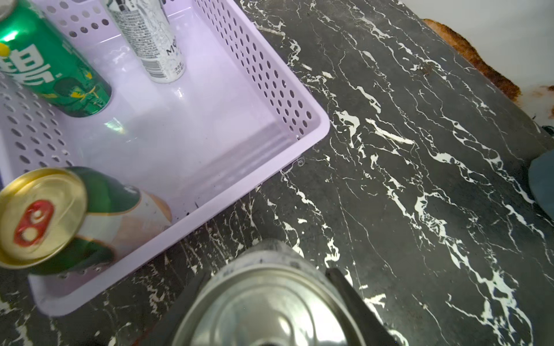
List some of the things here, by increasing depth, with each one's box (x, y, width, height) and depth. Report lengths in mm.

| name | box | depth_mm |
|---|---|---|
| green and gold can | [0, 167, 172, 108] | 111 |
| white can | [104, 0, 81, 83] | 205 |
| purple plastic basket | [0, 0, 330, 316] | 254 |

